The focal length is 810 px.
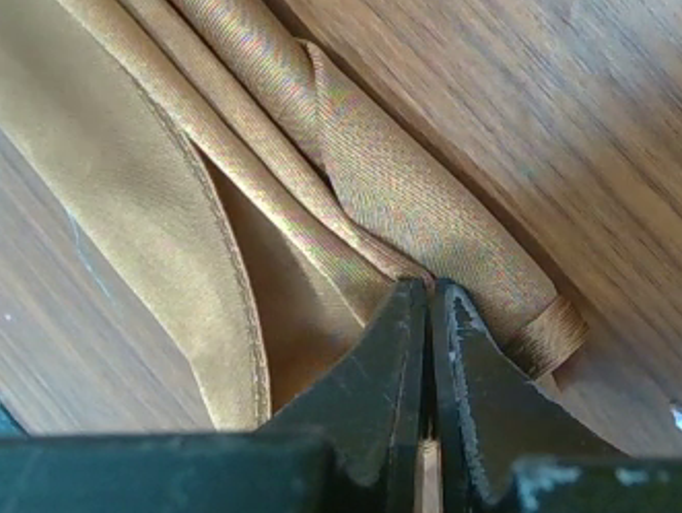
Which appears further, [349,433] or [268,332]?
[268,332]

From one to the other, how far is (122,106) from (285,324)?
2.30 inches

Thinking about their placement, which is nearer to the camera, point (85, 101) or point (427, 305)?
point (427, 305)

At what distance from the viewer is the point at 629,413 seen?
14.2 centimetres

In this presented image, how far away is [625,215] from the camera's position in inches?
4.82

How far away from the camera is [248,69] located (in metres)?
0.148

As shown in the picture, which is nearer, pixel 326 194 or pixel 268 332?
pixel 326 194

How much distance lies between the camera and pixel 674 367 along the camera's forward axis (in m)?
0.131

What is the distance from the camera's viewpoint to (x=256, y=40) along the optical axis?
14.5cm

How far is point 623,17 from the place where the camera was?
0.107 metres

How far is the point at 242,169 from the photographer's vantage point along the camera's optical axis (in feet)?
0.512

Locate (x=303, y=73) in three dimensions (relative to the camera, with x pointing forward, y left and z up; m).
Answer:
(0.145, 0.006, 0.033)

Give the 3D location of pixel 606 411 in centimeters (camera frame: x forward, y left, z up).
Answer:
(14.6, -4.9, -2.8)

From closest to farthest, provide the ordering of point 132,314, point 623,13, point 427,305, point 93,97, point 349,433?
1. point 349,433
2. point 623,13
3. point 427,305
4. point 93,97
5. point 132,314

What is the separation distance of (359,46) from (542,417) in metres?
0.079

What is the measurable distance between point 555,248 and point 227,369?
8.7cm

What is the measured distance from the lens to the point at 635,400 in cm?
14.0

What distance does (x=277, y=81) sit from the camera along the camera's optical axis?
0.146 m

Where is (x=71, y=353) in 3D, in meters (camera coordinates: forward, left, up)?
(0.292, 0.091, -0.033)

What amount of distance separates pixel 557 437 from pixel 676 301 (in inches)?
3.95

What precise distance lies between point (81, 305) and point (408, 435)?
0.207m

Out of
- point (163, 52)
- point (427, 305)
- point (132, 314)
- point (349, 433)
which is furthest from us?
point (132, 314)

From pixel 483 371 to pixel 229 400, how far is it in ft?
0.341
